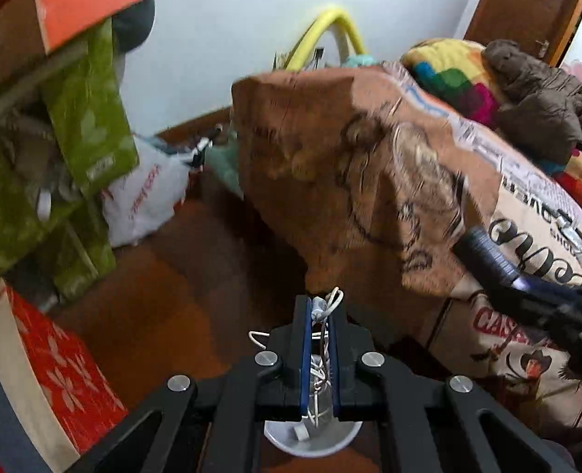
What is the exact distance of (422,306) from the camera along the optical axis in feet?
1.145

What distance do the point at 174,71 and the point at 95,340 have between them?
0.870m

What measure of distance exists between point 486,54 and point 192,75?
1.036 m

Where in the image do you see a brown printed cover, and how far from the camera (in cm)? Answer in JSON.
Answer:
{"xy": [365, 156], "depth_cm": 34.2}

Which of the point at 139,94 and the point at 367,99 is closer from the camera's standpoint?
the point at 367,99

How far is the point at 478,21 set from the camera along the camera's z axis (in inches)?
67.54

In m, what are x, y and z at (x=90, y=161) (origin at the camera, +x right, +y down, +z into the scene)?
(-0.345, -0.123, 0.381)

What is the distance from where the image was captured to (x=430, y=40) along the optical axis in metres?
0.745

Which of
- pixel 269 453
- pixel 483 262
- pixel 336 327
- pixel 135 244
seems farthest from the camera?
pixel 135 244

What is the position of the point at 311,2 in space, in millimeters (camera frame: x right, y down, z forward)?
(55, -1014, 918)

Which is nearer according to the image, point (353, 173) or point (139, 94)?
point (353, 173)

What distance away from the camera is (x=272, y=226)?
0.529 meters

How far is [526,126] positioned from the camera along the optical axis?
0.446 metres

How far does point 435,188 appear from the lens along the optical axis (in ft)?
1.077

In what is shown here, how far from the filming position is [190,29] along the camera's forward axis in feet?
2.359

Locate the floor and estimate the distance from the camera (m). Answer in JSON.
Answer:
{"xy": [172, 296], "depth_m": 0.678}

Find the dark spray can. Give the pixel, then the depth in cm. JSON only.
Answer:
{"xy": [482, 249], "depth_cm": 13.7}

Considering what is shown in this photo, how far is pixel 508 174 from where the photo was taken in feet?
1.298

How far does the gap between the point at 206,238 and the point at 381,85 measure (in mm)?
611

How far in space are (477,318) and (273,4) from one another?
3.897 feet

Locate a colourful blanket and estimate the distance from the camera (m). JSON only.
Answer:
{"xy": [454, 73], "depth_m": 0.646}

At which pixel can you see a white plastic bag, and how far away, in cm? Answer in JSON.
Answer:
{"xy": [145, 198], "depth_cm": 70.4}
